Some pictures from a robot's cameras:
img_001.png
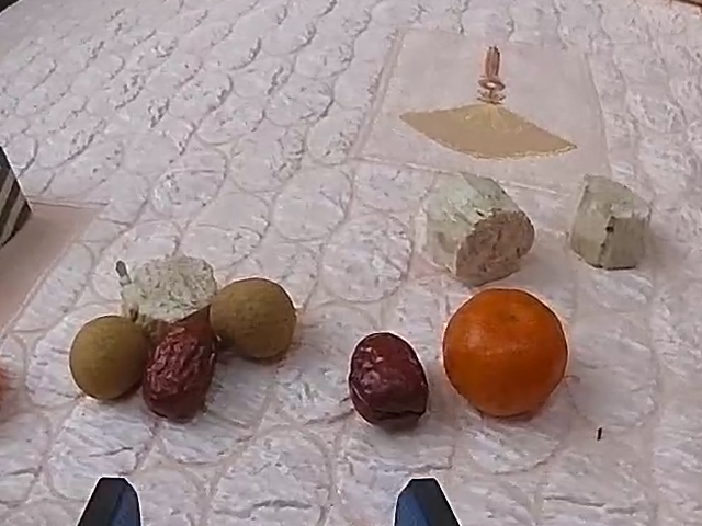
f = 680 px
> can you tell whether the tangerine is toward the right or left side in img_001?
right
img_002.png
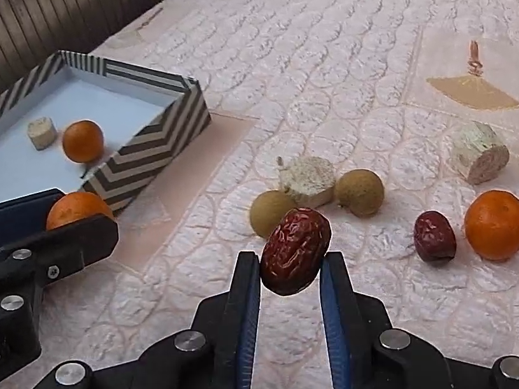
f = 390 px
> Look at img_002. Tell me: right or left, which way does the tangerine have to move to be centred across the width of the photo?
left
